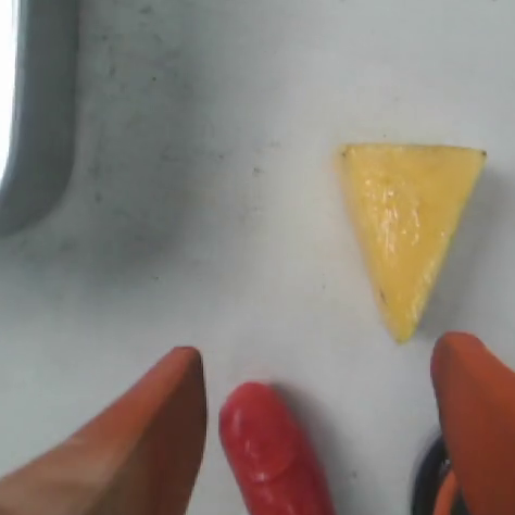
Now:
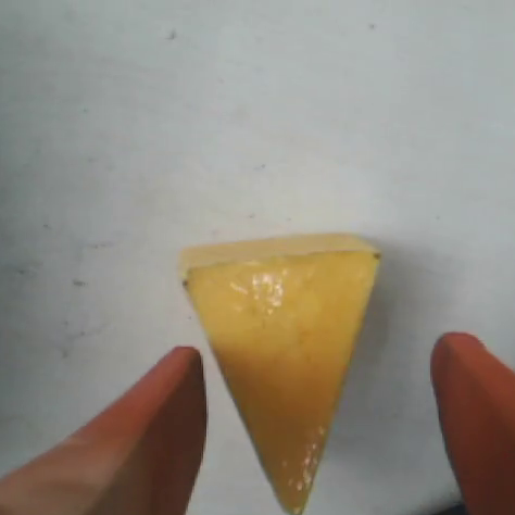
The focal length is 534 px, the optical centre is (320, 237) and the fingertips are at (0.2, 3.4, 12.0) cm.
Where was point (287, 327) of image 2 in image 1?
[412, 198]
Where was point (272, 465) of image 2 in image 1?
[388, 297]
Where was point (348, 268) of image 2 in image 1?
[461, 160]
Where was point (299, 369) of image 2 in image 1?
[417, 230]
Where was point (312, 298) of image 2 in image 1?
[432, 179]
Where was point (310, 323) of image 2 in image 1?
[428, 198]
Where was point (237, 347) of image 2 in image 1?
[374, 206]
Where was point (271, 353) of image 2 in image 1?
[398, 215]
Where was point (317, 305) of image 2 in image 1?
[436, 185]
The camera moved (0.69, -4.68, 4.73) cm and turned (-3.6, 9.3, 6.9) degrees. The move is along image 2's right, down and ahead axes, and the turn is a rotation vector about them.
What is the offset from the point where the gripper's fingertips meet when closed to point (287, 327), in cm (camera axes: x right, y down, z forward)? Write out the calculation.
Same point in image 1: (412, 198)
Lens distortion: small
Without the rotation = (412, 198) rotated by (3.6, -9.3, -6.9) degrees = (318, 159)
Disparity in y = 159 - 327 = -168 px
Pixels from centre = 159 - 237 = -78 px
Depth = (focal length × move down - pixels from centre × move ahead) / disparity = (534 × (-4.68) - (-78) × 4.73) / (-168) = (-2499.12 - (-368.94)) / (-168) = -2130.18 / (-168) = 12.7 cm
Right of the camera = (x - centre x) × depth / focal length = (287 - 320) × 12.7 / 534 = -0.8 cm
Down from the camera = (y - centre y) × depth / focal length = (327 - 237) × 12.7 / 534 = 2.1 cm
Offset = (right, down, depth) - fingertips = (-0.8, 2.1, 12.7) - (0.2, 3.4, 12.0) = (-1.0, -1.3, 0.7) cm
Between the fingers? maybe
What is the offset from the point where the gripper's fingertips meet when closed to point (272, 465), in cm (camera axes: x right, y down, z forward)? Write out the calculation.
Same point in image 1: (388, 297)
Lens distortion: small
Without the rotation = (388, 297) rotated by (3.6, -9.3, -6.9) degrees = (306, 260)
Disparity in y = 260 - 465 = -205 px
Pixels from centre = 260 - 237 = 23 px
Depth = (focal length × move down - pixels from centre × move ahead) / disparity = (534 × (-4.68) - 23 × 4.73) / (-205) = (-2499.12 - 108.79) / (-205) = -2607.91 / (-205) = 12.7 cm
Right of the camera = (x - centre x) × depth / focal length = (272 - 320) × 12.7 / 534 = -1.1 cm
Down from the camera = (y - centre y) × depth / focal length = (465 - 237) × 12.7 / 534 = 5.4 cm
Offset = (right, down, depth) - fingertips = (-1.1, 5.4, 12.7) - (0.2, 3.4, 12.0) = (-1.3, 2.0, 0.7) cm
Between the fingers? no
